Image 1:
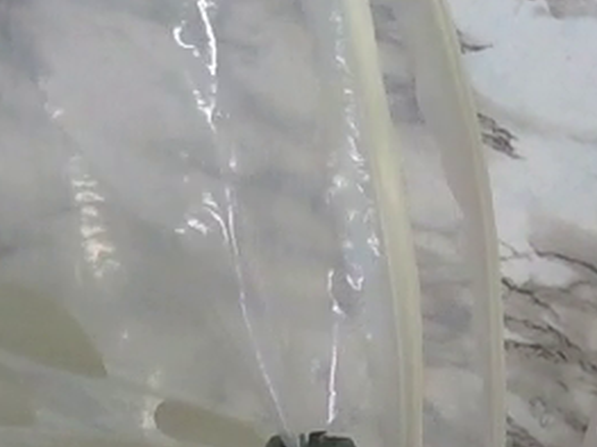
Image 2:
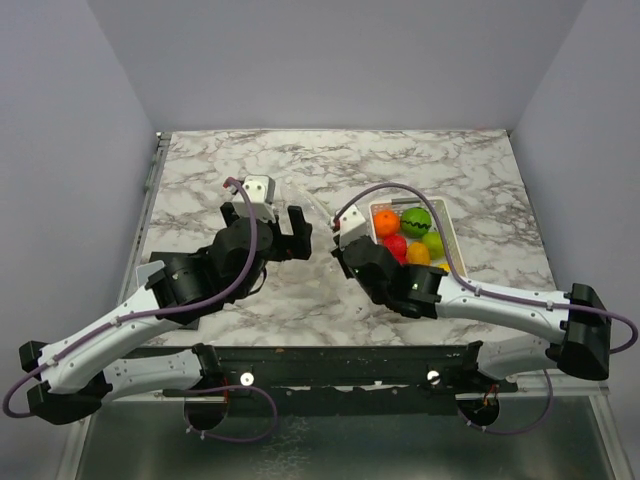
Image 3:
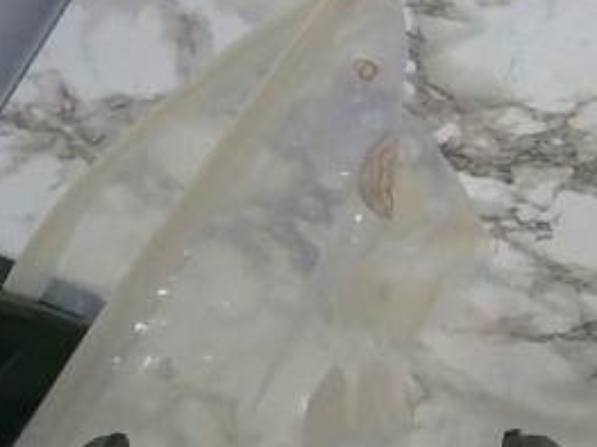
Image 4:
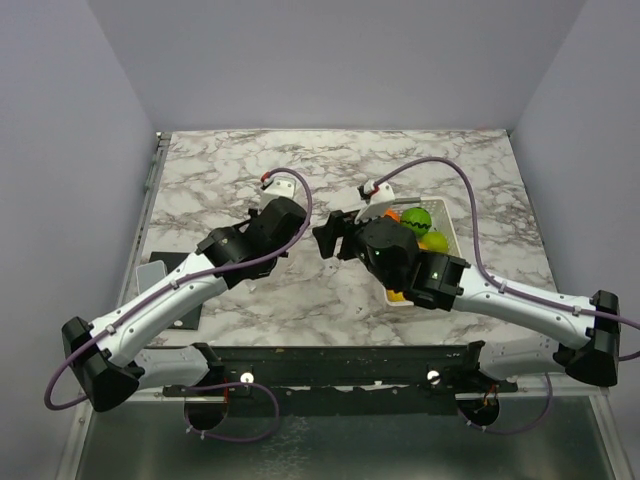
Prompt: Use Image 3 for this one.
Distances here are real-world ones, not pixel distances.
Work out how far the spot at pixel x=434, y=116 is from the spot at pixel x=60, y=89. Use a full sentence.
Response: Measured point to point, the spot at pixel x=434, y=116 and the spot at pixel x=60, y=89 are 0.294 metres apart.

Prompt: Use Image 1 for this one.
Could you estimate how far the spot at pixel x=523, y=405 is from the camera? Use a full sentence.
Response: The camera is separated from the spot at pixel x=523, y=405 by 0.350 metres.

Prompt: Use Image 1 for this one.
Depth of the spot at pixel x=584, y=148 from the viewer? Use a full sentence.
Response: The photo places the spot at pixel x=584, y=148 at a depth of 0.405 metres.

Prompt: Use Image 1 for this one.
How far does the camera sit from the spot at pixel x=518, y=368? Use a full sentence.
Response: The distance from the camera to the spot at pixel x=518, y=368 is 0.356 metres.

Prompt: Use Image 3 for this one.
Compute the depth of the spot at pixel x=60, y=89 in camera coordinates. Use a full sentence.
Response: Measured from the camera, the spot at pixel x=60, y=89 is 0.673 metres away.

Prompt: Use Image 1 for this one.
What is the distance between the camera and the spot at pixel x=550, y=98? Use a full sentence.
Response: The range from the camera to the spot at pixel x=550, y=98 is 0.414 metres.

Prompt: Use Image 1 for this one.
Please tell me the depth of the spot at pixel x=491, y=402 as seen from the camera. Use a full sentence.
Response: The spot at pixel x=491, y=402 is at a depth of 0.346 metres.

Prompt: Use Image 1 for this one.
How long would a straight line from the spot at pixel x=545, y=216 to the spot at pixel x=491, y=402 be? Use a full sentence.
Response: The segment joining the spot at pixel x=545, y=216 and the spot at pixel x=491, y=402 has a length of 0.091 metres.

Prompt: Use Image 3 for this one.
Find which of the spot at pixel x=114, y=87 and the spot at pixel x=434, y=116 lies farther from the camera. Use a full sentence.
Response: Between the spot at pixel x=114, y=87 and the spot at pixel x=434, y=116, the more distant from the lens is the spot at pixel x=114, y=87.

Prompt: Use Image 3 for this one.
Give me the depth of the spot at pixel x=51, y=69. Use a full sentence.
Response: From the look of it, the spot at pixel x=51, y=69 is 0.689 metres from the camera.

